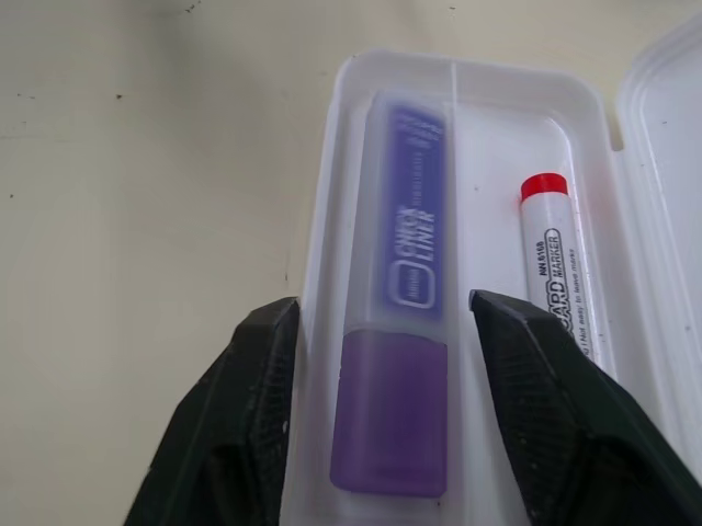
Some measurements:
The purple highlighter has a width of 24 mm.
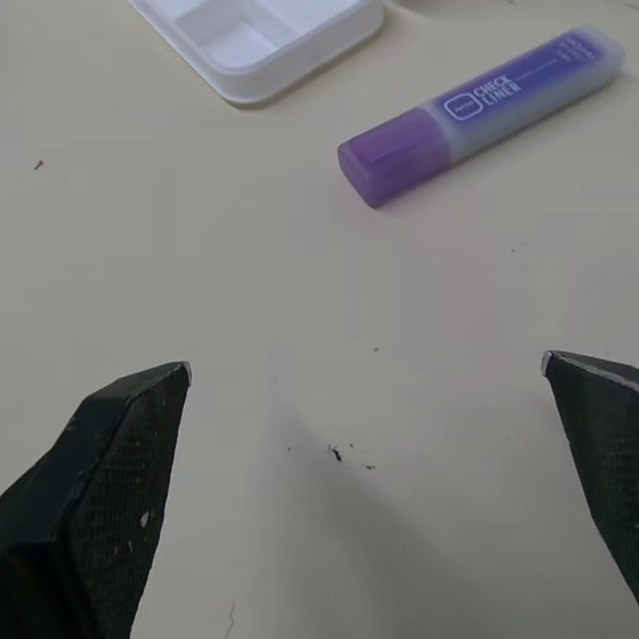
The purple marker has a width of 24 mm.
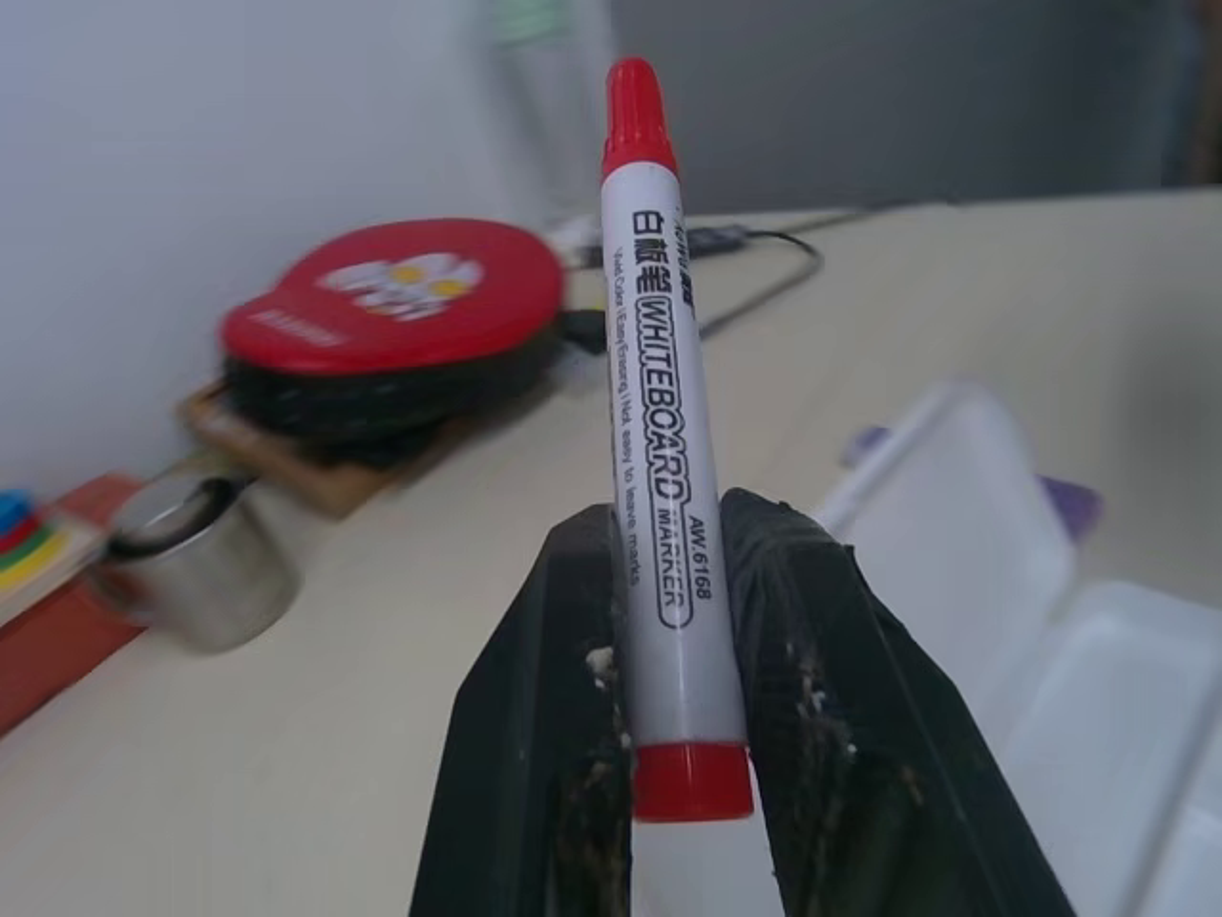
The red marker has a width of 12 mm.
